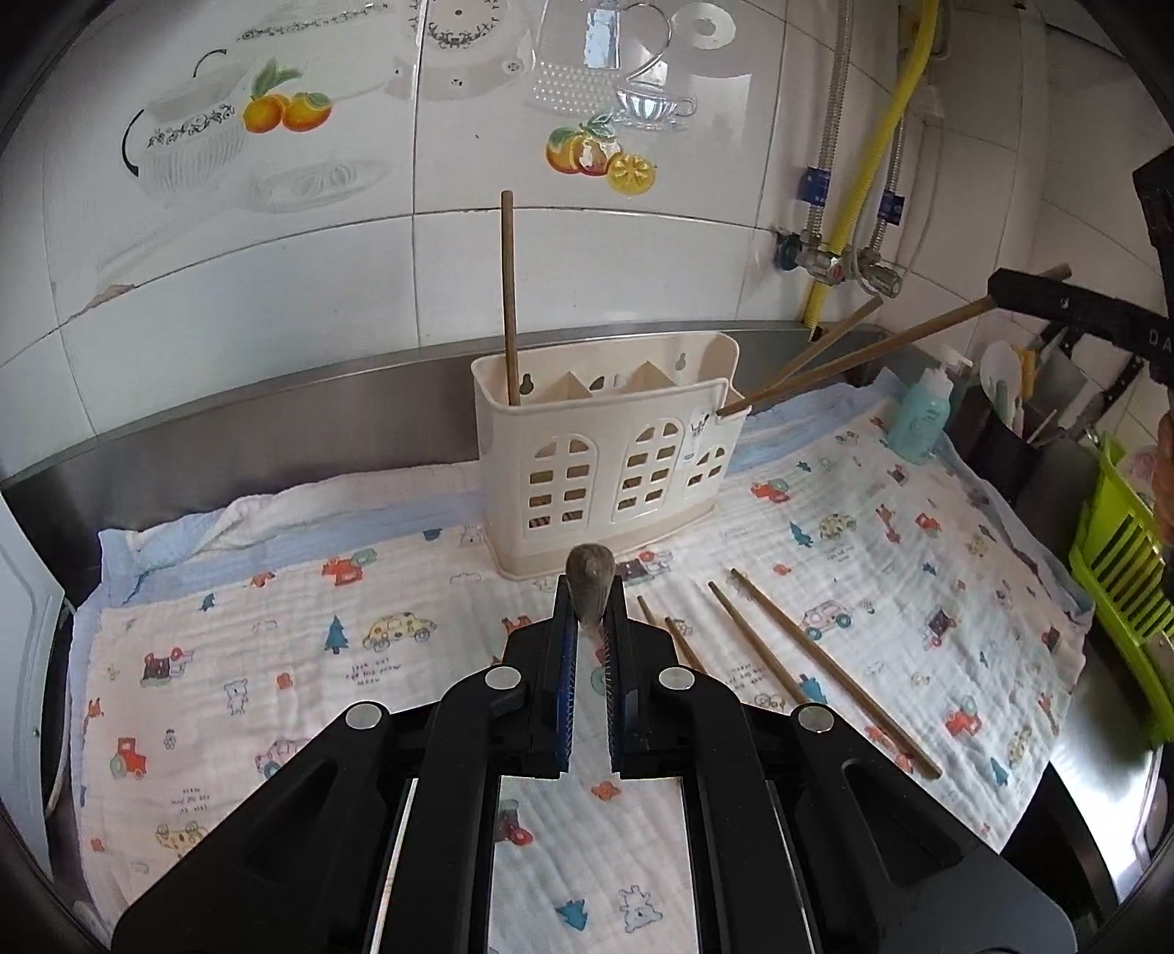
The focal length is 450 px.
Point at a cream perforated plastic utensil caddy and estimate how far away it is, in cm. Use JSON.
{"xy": [608, 469], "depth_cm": 27.5}
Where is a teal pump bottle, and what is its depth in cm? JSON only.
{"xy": [921, 417], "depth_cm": 46.0}
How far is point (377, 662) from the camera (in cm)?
24.3
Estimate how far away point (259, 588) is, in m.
0.262
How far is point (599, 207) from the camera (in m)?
0.324
